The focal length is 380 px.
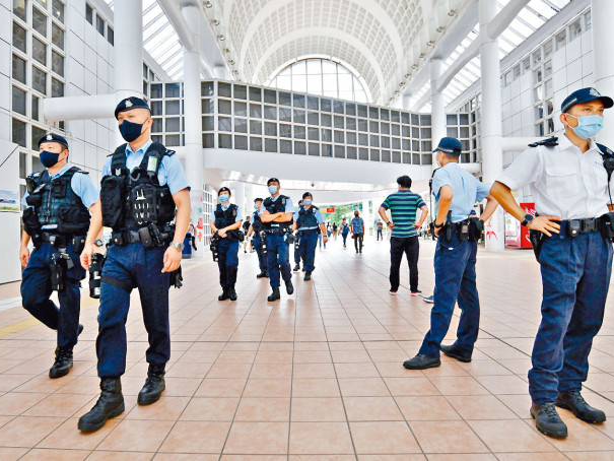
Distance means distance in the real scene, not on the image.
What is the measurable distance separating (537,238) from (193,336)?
11.3 ft

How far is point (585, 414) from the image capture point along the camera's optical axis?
2242mm

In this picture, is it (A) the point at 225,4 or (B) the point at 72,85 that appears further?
(A) the point at 225,4

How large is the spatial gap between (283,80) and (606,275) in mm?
45144

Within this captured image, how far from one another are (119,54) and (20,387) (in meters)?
10.8

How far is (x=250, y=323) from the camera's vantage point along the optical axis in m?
4.79

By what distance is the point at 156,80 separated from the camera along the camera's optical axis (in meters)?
21.1

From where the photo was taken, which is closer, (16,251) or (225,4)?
(16,251)

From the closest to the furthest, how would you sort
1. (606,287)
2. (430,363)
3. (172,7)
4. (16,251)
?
(606,287) → (430,363) → (16,251) → (172,7)

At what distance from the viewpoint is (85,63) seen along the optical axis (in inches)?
520

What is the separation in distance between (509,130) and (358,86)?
79.3 feet

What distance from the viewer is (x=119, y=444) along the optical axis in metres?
2.08

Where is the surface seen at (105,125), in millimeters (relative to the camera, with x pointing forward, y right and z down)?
(14424, -7676, -3992)

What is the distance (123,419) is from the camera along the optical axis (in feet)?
7.73

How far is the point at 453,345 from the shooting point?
3.43 metres

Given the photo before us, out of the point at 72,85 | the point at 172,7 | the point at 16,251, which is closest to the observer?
the point at 16,251

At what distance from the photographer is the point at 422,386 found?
9.16ft

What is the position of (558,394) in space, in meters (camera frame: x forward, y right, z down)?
(2.42, 1.59, 1.04)

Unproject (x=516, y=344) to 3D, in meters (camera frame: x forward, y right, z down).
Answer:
(3.73, 2.04, 1.11)

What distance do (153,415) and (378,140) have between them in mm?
23771

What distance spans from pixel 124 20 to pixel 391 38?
2364cm

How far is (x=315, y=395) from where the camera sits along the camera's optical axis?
8.72 ft

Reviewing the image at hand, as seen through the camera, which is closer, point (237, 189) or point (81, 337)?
point (81, 337)
